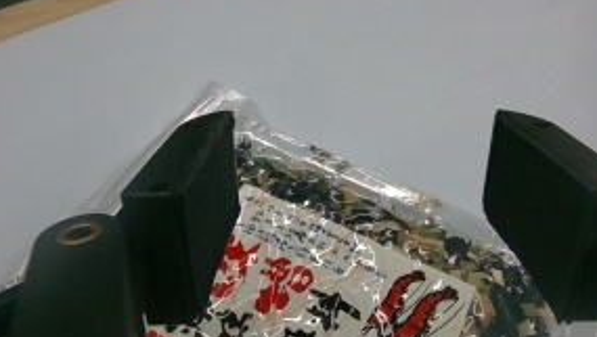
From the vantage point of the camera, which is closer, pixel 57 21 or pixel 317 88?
pixel 317 88

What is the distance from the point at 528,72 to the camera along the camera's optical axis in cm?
29.4

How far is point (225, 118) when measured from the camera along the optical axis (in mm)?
103

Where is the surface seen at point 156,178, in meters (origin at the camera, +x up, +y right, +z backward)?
(-0.002, -0.024, -0.080)

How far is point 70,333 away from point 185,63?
269mm

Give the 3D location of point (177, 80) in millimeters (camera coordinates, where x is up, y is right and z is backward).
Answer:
(56, -77, -296)

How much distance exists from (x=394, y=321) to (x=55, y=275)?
0.479 ft

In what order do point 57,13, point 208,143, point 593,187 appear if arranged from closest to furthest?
point 593,187
point 208,143
point 57,13

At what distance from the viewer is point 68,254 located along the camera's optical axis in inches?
2.78

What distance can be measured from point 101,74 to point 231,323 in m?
0.197

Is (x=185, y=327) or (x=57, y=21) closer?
(x=185, y=327)

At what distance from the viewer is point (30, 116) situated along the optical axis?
280mm

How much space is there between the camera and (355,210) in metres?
0.220

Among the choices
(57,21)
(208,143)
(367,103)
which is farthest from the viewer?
(57,21)

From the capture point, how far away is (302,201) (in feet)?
0.730

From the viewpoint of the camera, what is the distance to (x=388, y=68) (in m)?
0.300

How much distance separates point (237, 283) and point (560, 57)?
267 millimetres

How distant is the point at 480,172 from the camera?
0.244 m

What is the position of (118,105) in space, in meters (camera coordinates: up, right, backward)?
(0.038, -0.109, -0.283)

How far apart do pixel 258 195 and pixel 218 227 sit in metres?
0.130

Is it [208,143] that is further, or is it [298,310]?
[298,310]

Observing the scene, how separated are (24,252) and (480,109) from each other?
0.260m

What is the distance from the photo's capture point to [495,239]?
213 mm
